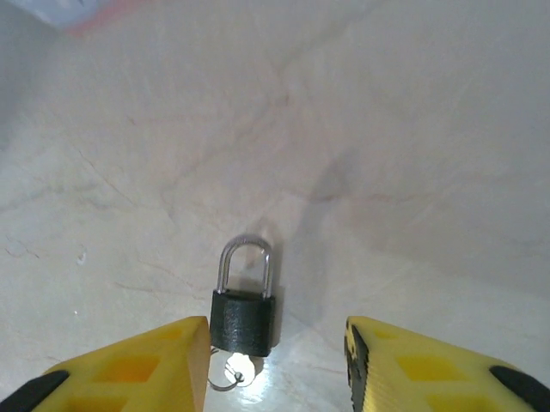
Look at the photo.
### Pushing a blind up over this picture from the bottom, which disappears first: the key at pixel (236, 371) or the thin silver shackle at pixel (245, 262)?
(A) the thin silver shackle (B) the key
(B) the key

### Which of the key at pixel (236, 371) or the thin silver shackle at pixel (245, 262) would a wiper moving downward from the image's top border reach sooner?
(A) the key (B) the thin silver shackle
(B) the thin silver shackle

